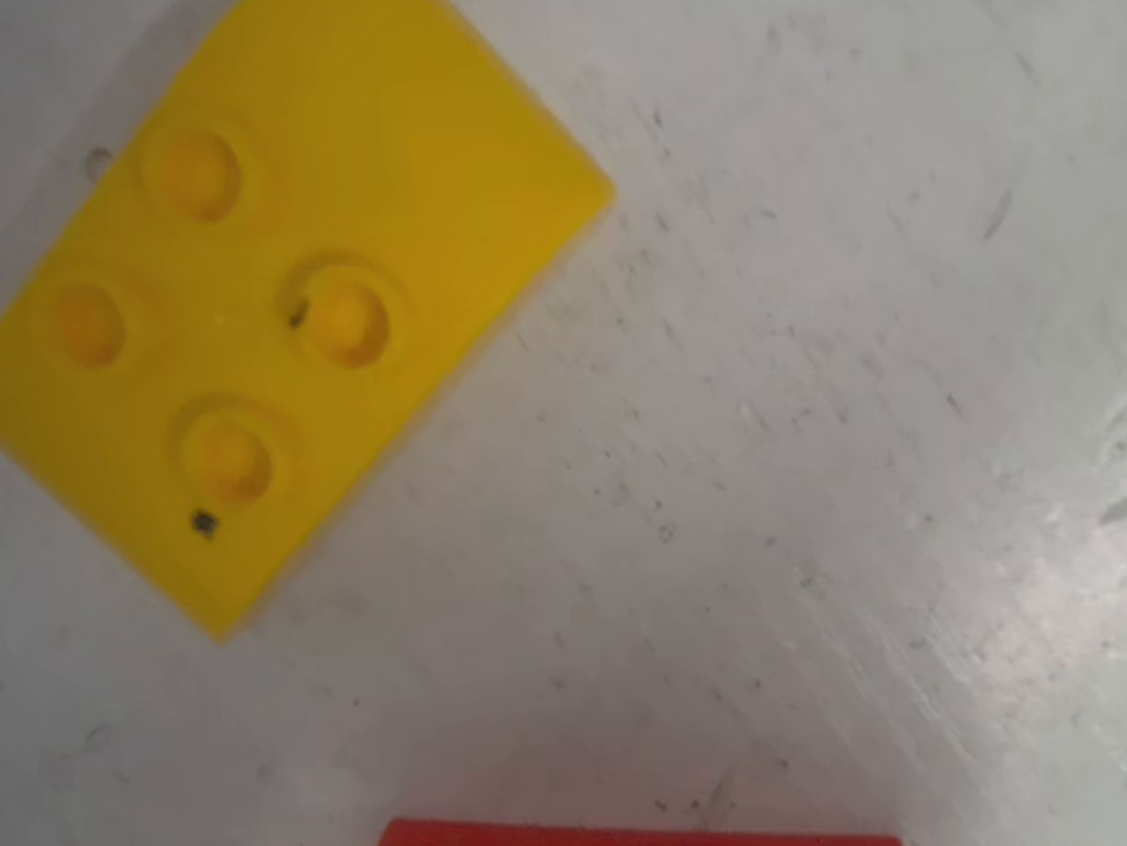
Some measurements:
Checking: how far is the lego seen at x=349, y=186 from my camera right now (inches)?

It's 3.3 in away.

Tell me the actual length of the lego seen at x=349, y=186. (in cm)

About 5.7 cm.

